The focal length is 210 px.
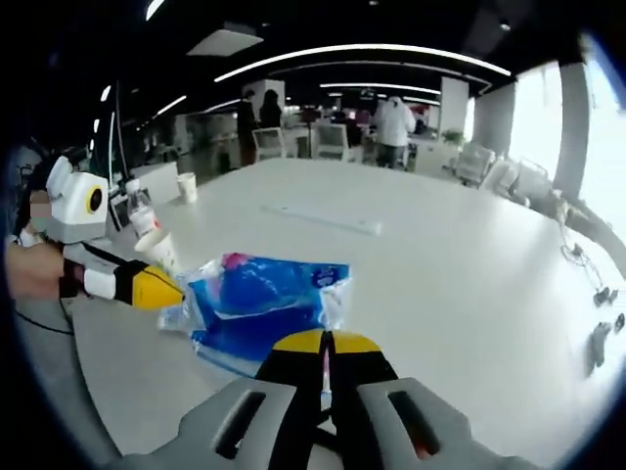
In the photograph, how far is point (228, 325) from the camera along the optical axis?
0.144m

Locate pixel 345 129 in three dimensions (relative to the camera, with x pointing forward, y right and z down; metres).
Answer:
(2.251, 0.268, -1.320)

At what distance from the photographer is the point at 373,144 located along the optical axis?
2738 mm

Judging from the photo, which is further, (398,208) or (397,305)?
(398,208)

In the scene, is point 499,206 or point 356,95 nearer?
point 499,206

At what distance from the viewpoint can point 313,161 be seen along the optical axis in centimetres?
100.8

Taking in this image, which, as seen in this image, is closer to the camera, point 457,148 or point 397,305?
point 397,305

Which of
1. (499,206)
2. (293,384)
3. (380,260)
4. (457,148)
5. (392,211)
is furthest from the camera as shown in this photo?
(457,148)

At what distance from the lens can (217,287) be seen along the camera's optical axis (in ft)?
0.530

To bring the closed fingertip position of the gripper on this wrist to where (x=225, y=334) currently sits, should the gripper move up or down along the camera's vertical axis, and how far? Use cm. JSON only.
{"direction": "down", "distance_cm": 2.1}

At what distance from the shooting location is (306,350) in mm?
82

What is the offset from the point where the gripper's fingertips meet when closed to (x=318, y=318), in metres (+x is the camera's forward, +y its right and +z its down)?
(0.005, -0.015, -0.002)

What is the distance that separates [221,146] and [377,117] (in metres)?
3.650

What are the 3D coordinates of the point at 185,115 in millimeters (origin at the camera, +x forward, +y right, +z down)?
(3528, -3364, -3019)

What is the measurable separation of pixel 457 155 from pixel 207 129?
537.8 centimetres

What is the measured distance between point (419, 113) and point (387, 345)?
5735 millimetres

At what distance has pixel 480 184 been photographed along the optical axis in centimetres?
117.7

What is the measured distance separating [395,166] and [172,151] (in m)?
4.815

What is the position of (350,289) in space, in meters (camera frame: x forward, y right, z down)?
(0.293, 0.039, 0.073)

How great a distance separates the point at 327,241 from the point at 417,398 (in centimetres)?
35.7

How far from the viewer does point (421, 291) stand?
0.929ft

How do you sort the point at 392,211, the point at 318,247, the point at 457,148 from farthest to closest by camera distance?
the point at 457,148, the point at 392,211, the point at 318,247

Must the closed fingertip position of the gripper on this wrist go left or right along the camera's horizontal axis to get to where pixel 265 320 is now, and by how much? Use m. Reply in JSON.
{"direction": "left", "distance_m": 0.053}

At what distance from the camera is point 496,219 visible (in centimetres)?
49.4

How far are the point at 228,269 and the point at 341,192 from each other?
0.496 metres

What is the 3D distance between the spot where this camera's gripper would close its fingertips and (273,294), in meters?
0.056

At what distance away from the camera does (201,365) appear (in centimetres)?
17.8
